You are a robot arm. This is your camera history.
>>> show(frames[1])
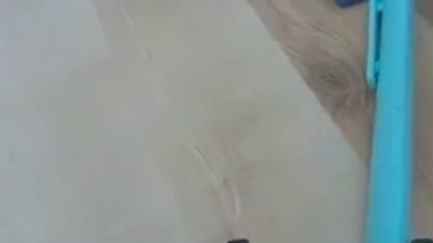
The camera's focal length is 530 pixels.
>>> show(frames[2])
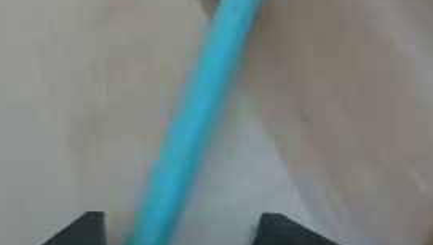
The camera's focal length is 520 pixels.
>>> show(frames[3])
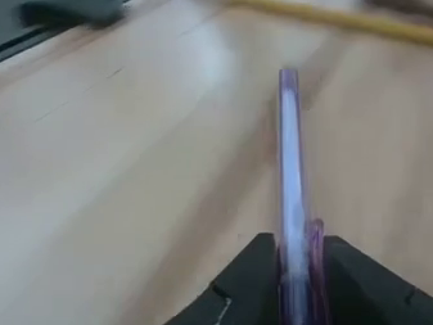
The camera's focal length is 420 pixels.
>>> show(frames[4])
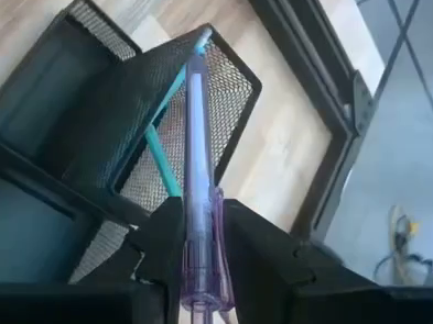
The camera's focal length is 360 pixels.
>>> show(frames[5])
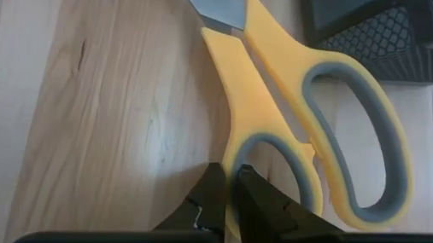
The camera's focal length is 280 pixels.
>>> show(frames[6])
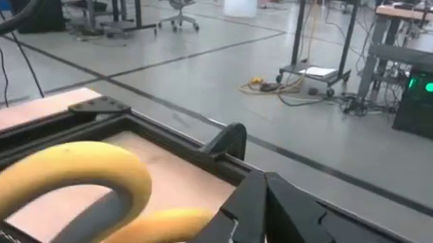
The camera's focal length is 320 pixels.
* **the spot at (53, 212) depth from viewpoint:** 12 in.
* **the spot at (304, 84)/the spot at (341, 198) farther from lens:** The spot at (304, 84).
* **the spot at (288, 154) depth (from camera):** 82 in.
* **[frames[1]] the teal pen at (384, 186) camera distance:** 3 in.
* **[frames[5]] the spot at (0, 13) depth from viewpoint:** 3 in.
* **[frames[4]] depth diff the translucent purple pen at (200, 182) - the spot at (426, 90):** -120 in.
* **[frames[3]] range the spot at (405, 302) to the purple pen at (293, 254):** 1 in.
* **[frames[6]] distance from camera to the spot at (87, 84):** 118 in.
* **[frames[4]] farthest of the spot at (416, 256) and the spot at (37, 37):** The spot at (416, 256).
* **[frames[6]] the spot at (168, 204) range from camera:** 12 in.
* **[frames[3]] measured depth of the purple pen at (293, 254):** 4 in.
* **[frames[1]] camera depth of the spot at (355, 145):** 3 in.
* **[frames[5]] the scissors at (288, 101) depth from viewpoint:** 4 in.
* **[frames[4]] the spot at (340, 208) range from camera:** 90 in.
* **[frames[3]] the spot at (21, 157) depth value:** 5 in.
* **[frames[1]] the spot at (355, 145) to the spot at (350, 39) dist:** 1 in.
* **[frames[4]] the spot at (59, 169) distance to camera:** 8 in.
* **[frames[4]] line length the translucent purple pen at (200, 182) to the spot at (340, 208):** 91 in.
